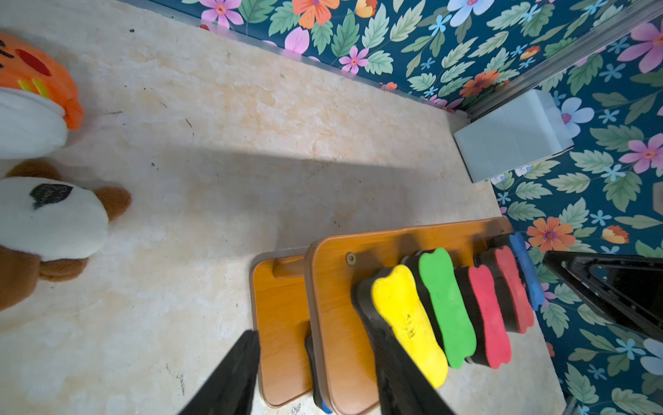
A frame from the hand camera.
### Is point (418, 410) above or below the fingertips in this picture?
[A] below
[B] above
A

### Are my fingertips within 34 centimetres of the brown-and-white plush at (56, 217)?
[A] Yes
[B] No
A

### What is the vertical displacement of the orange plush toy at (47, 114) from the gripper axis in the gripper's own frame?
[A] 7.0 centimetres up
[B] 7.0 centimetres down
A

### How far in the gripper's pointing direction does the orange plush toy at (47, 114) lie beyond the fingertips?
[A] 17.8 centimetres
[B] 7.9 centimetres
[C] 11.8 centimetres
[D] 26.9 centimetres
C

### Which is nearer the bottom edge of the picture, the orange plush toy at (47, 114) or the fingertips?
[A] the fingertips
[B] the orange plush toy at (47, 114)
A

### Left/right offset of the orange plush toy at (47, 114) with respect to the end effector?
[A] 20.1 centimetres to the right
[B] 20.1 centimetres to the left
B

